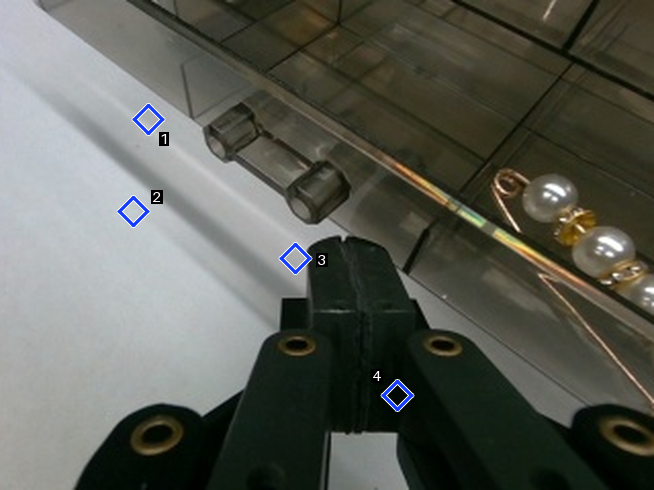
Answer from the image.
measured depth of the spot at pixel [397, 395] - 7.8cm
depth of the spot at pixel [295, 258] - 14.7cm
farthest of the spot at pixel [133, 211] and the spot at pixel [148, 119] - The spot at pixel [148, 119]
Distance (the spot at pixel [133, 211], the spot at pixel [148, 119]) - 4.5cm
